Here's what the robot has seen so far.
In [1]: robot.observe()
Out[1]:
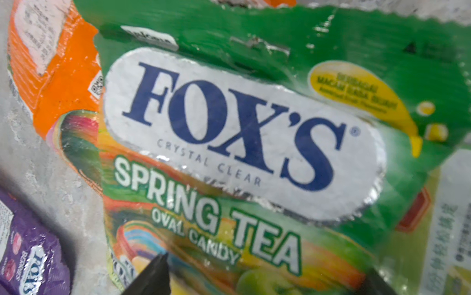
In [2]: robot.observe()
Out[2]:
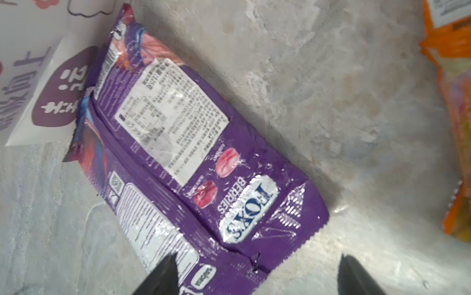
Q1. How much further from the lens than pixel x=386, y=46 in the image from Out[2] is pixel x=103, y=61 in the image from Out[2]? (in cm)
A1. Estimated 7.4 cm.

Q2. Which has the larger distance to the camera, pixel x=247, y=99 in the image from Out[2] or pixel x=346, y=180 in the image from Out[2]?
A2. Pixel x=247, y=99 in the image from Out[2] lies farther out.

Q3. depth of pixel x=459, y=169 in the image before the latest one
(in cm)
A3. Estimated at 8.8 cm.

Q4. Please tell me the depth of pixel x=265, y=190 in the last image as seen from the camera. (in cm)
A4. Looks like 14.2 cm.

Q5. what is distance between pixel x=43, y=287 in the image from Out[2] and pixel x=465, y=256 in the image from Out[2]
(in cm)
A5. The distance is about 41.1 cm.

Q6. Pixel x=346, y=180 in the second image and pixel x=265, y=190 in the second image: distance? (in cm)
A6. About 4.1 cm apart.

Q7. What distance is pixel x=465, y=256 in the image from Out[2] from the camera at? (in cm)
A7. That's 10.3 cm.

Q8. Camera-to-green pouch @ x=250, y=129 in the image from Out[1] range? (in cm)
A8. Close to 7.9 cm.

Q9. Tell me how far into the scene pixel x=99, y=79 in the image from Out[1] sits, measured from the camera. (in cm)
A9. I'd estimate 13.0 cm.

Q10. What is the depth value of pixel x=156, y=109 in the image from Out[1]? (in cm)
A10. Estimated at 9.1 cm.

